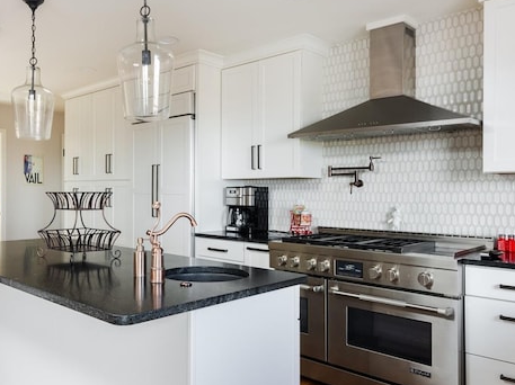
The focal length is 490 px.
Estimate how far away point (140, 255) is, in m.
1.88
